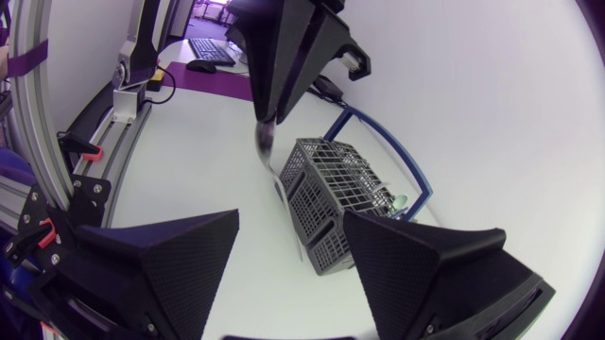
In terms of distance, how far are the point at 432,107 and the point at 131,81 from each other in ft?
3.047

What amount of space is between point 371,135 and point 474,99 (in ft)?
1.663

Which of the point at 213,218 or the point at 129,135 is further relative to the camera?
the point at 129,135

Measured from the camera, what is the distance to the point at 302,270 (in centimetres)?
31.3

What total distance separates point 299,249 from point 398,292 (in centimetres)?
30.8

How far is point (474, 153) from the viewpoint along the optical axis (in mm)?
529

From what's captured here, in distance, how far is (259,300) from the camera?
0.247 metres

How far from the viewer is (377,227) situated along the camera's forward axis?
0.245 feet

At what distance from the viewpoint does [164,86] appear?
0.553 meters

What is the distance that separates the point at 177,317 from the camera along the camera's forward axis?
4.8 centimetres

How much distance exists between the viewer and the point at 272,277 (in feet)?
0.933

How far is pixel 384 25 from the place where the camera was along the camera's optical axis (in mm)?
906

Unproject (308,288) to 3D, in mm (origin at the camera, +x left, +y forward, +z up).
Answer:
(-23, 290, -201)

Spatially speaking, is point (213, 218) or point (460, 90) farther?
point (460, 90)

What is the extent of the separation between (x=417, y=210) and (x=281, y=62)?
25.6 centimetres

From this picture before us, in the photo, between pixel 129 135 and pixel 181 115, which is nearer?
pixel 129 135

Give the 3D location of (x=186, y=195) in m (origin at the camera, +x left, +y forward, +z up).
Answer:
(0.181, 0.329, -0.061)
